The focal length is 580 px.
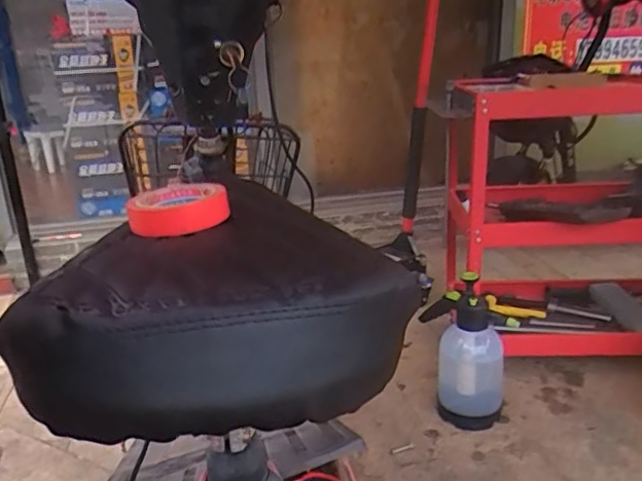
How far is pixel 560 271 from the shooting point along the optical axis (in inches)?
88.14

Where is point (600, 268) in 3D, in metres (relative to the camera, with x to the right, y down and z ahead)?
(1.090, 0.110, 2.263)

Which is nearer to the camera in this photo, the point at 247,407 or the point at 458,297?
the point at 247,407

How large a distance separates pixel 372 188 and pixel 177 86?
1.906 meters

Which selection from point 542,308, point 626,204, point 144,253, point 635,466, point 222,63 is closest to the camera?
point 144,253

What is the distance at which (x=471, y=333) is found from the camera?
4.201ft

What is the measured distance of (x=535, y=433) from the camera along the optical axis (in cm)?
129.3

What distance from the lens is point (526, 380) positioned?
58.10 inches

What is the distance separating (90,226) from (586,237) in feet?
5.155

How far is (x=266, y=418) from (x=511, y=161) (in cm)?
242.2

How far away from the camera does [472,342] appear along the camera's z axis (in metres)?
1.285

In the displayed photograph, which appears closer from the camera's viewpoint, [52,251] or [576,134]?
[52,251]

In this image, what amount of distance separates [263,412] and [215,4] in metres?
0.545

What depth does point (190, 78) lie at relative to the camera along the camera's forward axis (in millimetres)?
697

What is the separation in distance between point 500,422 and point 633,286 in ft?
2.574

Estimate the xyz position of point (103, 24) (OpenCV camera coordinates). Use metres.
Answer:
(-0.659, -0.656, 1.758)

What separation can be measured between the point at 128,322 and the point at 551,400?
136.4cm

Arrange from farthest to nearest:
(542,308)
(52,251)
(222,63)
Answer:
(52,251)
(542,308)
(222,63)

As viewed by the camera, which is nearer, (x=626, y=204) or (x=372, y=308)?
(x=372, y=308)

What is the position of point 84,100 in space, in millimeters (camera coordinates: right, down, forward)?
(-756, -449, 1857)

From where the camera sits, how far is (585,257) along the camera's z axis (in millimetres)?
2244

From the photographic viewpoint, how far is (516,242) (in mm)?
1393

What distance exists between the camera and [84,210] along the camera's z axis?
2038mm
